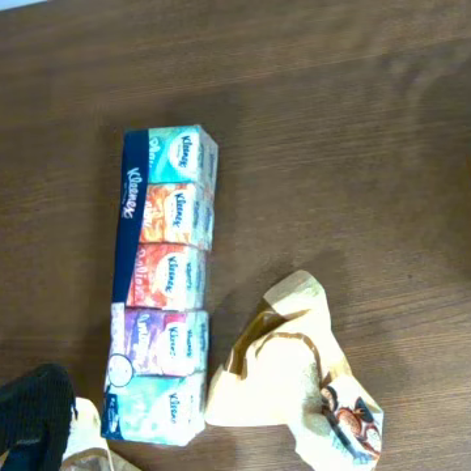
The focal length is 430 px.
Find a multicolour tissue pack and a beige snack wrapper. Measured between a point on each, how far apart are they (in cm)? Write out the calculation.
Multicolour tissue pack: at (155, 387), depth ≈ 34.0 cm
Beige snack wrapper: at (285, 383), depth ≈ 35.5 cm
Gap in the image plane ≈ 10.5 cm
Depth gap = 35.5 - 34.0 = 1.5 cm
Total distance = sqrt(gap in the image plane^2 + depth gap^2) = sqrt(10.5^2 + 1.5^2) = 10.6 cm
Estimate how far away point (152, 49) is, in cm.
46.1
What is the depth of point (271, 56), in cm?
44.6
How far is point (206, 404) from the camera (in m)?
0.369
